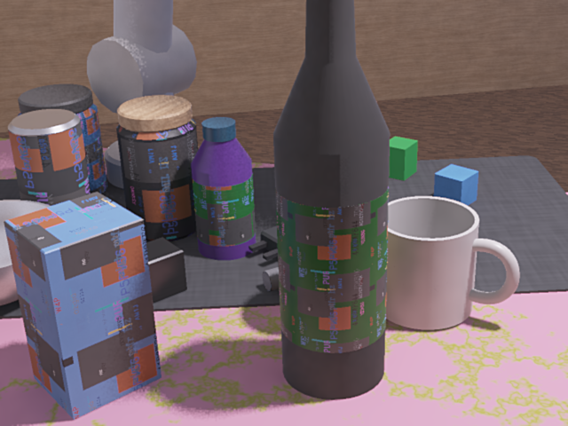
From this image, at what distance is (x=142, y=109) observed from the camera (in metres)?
0.782

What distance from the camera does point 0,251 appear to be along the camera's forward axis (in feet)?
2.566

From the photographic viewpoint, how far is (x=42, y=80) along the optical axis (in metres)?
3.598

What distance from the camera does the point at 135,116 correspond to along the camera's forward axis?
765mm

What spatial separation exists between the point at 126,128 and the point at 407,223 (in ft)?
0.892

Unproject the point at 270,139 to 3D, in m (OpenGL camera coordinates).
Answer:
(-0.057, 0.302, -3.470)

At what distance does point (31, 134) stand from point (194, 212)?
0.168 m

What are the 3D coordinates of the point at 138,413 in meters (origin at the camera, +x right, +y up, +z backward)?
(-0.101, -0.140, -0.588)

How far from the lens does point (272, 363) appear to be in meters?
0.636

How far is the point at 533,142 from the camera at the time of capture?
131.63 inches

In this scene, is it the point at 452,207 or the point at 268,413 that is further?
the point at 452,207

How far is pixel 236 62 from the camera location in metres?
3.706

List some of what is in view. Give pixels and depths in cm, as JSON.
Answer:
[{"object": "mug", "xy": [439, 264], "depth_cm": 64.1}, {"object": "box", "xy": [85, 301], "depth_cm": 55.8}]

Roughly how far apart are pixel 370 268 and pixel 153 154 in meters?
0.293

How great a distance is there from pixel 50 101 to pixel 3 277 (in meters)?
0.249

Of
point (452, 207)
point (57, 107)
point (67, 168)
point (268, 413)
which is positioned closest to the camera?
point (268, 413)

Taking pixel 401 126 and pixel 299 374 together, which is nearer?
pixel 299 374

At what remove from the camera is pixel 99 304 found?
1.858 feet
